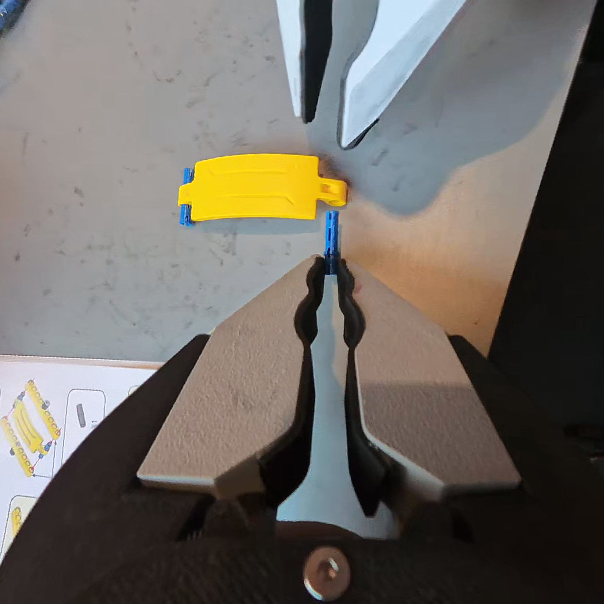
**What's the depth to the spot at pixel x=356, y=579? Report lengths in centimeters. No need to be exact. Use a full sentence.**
The distance between the lens and the spot at pixel x=356, y=579 is 5 cm.

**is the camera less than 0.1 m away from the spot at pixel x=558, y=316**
no

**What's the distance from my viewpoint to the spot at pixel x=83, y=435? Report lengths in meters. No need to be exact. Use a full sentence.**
The distance from the camera to the spot at pixel x=83, y=435 is 0.18 m.

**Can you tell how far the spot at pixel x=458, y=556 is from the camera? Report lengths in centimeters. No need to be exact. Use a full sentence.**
The distance between the lens and the spot at pixel x=458, y=556 is 5 cm.

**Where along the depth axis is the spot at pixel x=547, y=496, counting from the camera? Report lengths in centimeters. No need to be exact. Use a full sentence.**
The estimated depth of the spot at pixel x=547, y=496 from the camera is 6 cm.

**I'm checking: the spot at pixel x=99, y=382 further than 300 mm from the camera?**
no

